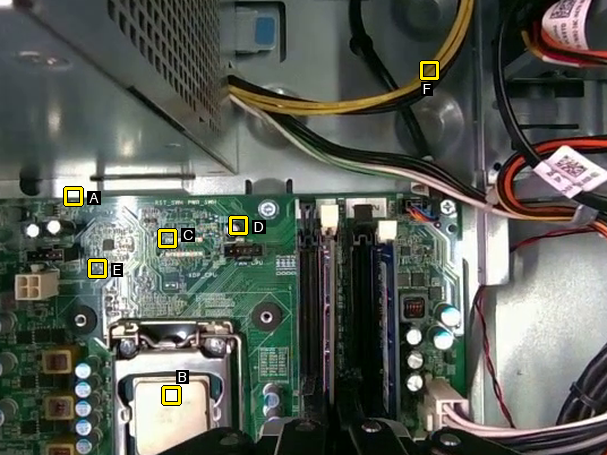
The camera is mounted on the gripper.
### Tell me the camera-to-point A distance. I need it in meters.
0.184 m

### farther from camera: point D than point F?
yes

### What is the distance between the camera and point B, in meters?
0.175 m

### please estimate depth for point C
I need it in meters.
0.181 m

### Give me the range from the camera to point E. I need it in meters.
0.180 m

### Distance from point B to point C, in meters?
0.062 m

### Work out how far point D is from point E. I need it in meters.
0.060 m

